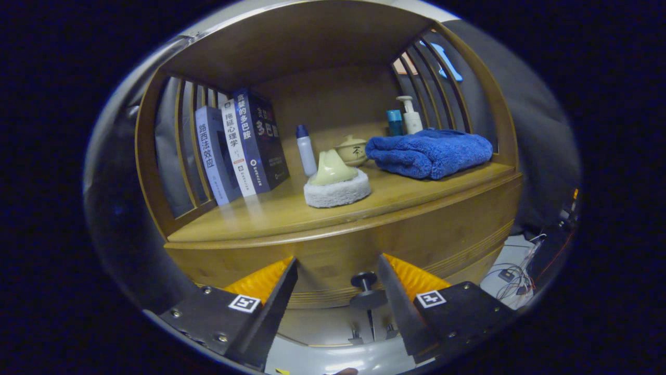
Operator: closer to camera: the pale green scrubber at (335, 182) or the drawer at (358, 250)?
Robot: The drawer.
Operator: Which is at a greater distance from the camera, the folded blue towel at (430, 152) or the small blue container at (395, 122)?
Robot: The small blue container.
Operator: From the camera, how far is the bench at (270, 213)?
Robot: 19.3 centimeters.
